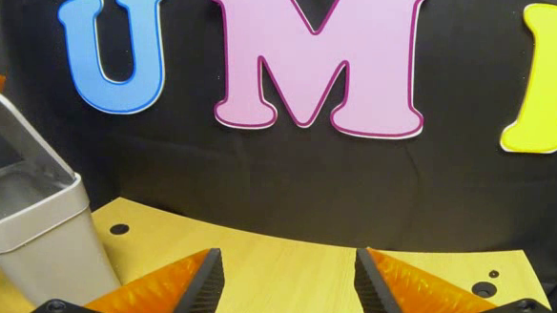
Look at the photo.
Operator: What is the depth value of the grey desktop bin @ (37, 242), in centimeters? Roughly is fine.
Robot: About 33 cm from the camera.
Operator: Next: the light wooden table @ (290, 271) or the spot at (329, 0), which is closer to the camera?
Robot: Closer: the spot at (329, 0)
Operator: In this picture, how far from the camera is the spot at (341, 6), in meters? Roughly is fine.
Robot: Maybe 0.42 m.
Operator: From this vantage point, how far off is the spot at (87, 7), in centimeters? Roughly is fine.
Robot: Approximately 54 cm.
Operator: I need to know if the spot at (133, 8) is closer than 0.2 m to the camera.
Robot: no
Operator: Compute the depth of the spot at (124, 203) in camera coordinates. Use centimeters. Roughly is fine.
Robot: It's 90 cm away.
